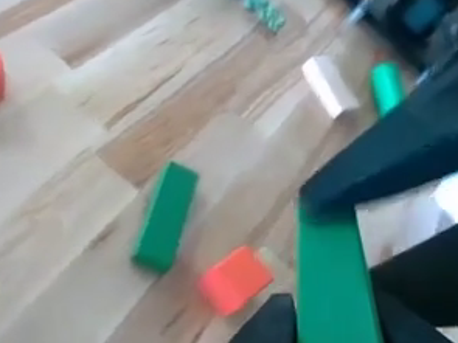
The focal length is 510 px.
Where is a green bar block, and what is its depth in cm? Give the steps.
Pixel: (159, 242)
Edge pixels: (148, 211), (184, 222)
Size in pixels = √((184 − 148)² + (222 − 211)²) = 38 px
Physical size ≈ 2.3 cm
Depth = focal length × physical size / size in pixels = 510 × 2.3 / 38 = 30.9 cm
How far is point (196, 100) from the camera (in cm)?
39.9
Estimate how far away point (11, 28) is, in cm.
34.0
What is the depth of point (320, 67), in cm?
48.2
